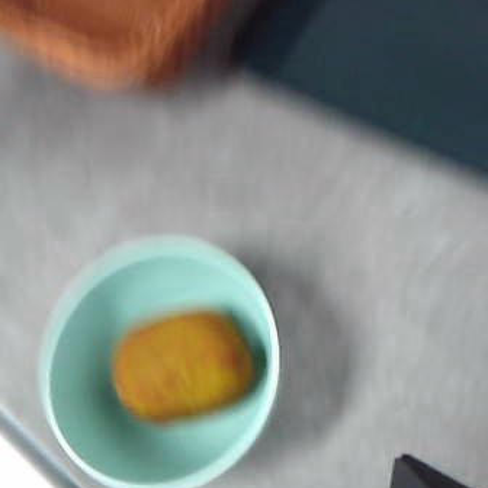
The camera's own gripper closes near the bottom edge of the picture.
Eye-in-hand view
whats the distance gripper tips -> the bowl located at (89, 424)
a. 12.2 cm b. 20.9 cm
Answer: b
The gripper tips — how far from the yellow-brown fruit?
a. 40.3 cm b. 18.4 cm
Answer: b
